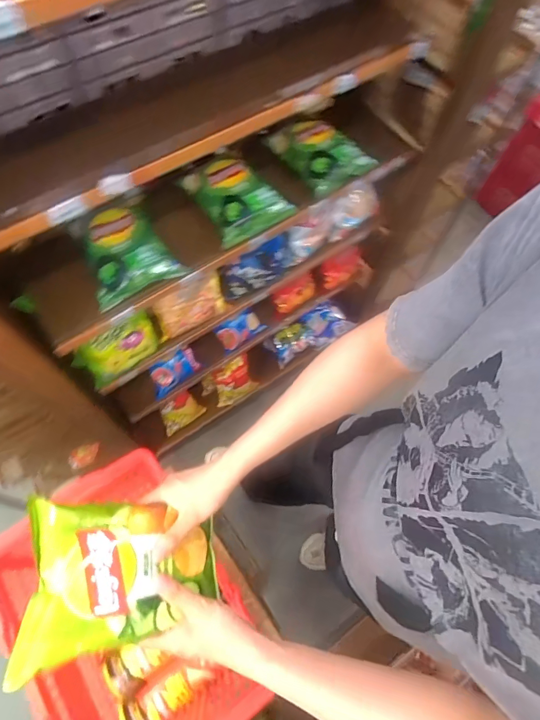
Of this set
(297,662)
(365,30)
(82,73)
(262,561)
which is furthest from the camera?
(262,561)

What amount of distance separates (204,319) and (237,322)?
0.269 m

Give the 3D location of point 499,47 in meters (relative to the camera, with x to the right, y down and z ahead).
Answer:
(0.562, -0.766, 0.999)

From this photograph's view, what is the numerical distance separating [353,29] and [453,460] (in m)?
0.985

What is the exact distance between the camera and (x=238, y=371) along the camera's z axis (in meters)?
1.492

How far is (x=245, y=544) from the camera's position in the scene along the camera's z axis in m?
1.443

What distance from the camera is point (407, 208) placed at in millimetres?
1423

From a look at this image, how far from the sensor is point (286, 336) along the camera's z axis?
5.057 feet

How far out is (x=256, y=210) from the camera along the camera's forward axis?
0.861 metres

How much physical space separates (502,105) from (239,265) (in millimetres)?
909

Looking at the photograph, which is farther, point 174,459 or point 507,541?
point 174,459

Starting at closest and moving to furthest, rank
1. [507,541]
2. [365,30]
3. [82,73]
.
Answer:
[507,541] → [82,73] → [365,30]

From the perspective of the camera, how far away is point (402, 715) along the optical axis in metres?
0.381

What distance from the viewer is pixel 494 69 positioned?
1.048 meters

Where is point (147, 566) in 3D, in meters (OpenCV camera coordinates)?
(-0.139, 0.234, 0.460)

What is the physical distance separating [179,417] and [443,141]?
4.030 feet

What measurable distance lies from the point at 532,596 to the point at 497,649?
0.090m

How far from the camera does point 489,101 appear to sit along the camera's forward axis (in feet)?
3.748

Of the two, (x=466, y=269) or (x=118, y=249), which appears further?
(x=118, y=249)

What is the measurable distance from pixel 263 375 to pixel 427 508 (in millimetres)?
1346

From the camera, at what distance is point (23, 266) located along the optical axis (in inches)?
32.63

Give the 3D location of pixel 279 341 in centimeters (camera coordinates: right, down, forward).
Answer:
(3.4, -6.9, 153.8)

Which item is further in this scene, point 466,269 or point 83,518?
point 83,518
